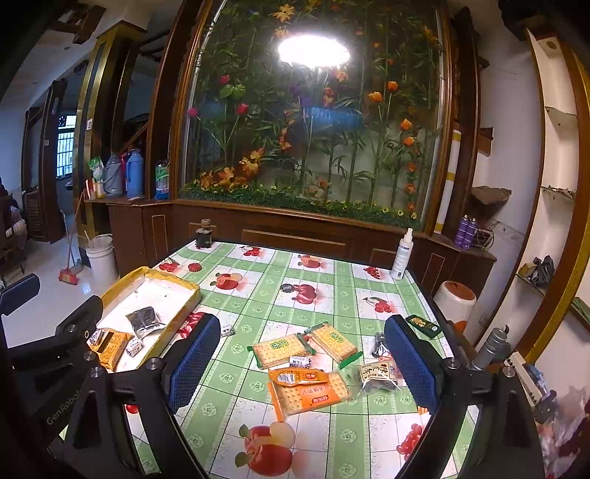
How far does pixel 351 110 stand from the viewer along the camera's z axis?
1.189 meters

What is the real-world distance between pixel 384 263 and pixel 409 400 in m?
1.268

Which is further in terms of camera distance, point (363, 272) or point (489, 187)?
point (489, 187)

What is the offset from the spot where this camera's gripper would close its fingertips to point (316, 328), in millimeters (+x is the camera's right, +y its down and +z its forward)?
(30, 112, 305)

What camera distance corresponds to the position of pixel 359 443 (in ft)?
0.754

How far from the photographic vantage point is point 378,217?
143.7 cm

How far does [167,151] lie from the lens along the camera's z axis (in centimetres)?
144.4

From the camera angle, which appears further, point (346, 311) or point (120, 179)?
point (120, 179)

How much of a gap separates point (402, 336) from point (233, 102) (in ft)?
5.200

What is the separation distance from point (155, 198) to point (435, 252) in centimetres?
204.5

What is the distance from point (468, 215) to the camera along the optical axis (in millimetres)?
1307

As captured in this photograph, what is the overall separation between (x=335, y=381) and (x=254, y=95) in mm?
1525

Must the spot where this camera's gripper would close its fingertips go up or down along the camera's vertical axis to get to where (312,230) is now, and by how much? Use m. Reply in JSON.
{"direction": "up", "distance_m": 0.183}

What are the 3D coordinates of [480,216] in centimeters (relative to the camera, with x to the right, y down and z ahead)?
(134.5, -28.4, 129.8)

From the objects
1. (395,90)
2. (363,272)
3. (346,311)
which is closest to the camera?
(346,311)

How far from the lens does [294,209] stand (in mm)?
1445

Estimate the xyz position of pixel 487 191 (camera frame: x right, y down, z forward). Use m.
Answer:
(1.357, -0.456, 1.194)

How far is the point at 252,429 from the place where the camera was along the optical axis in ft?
0.783

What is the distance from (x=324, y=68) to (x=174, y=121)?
1.071 metres

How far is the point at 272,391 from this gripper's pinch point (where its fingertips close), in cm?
24.6

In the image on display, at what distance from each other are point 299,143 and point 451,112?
42.46 inches

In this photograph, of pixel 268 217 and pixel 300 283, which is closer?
pixel 300 283

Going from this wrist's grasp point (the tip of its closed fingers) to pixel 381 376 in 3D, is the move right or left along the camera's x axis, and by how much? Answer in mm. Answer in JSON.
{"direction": "right", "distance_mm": 128}

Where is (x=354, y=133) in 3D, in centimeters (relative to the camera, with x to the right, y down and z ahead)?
(33.4, -76.1, 126.1)

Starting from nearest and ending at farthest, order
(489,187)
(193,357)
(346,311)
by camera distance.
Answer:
(193,357)
(346,311)
(489,187)

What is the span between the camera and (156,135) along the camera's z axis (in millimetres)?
1270

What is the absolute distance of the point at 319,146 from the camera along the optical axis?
4.296 feet
